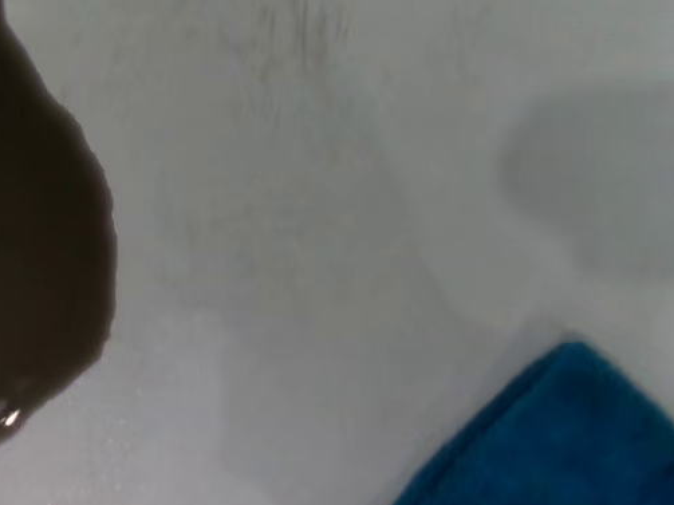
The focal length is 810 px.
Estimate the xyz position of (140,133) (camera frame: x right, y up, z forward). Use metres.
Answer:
(-0.054, 0.033, 0.223)

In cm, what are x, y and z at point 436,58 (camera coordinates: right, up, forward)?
(2.8, 5.5, 23.0)

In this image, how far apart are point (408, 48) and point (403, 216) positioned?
4.8 centimetres

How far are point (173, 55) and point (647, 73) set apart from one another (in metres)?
0.13

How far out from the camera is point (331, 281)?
0.22m

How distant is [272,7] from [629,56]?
4.02 inches

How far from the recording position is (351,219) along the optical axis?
0.741 ft

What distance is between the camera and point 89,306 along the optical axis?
0.723 ft

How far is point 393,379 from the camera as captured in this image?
22.4 centimetres

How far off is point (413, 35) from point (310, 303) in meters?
0.08

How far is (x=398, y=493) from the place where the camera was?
224 millimetres

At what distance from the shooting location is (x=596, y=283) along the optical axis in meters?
0.23

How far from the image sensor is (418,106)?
23.0 centimetres

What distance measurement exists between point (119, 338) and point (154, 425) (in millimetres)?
25

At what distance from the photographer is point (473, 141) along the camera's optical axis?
23.1 cm

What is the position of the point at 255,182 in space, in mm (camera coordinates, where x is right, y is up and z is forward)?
(-23, 19, 224)

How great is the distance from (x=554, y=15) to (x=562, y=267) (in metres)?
0.07

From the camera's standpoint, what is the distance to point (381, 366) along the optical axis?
0.735ft
